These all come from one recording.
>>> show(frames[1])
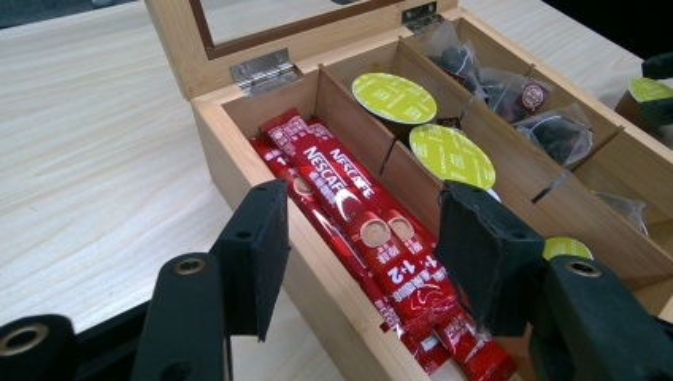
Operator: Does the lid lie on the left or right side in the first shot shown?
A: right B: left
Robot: B
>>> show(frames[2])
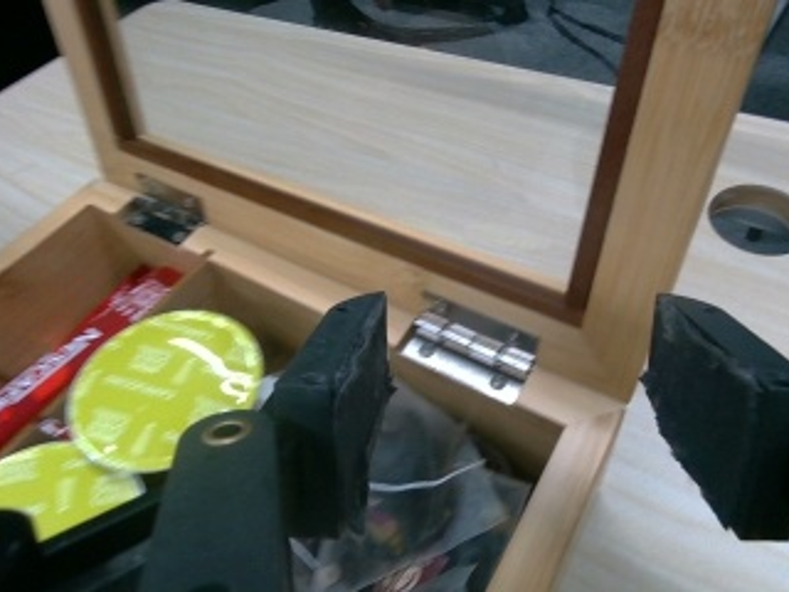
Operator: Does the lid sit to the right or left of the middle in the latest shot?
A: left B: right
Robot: B
